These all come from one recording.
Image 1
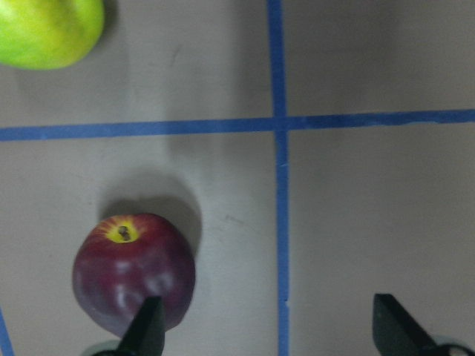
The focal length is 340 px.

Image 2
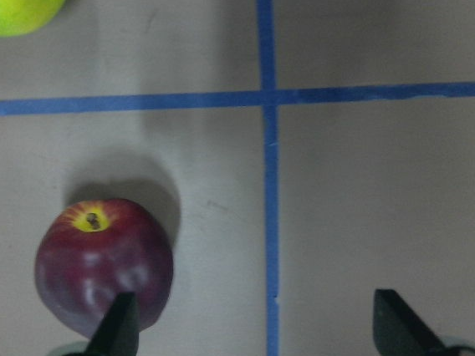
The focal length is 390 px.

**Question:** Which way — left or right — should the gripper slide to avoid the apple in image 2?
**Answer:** right

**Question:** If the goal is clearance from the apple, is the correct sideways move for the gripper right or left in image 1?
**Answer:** right

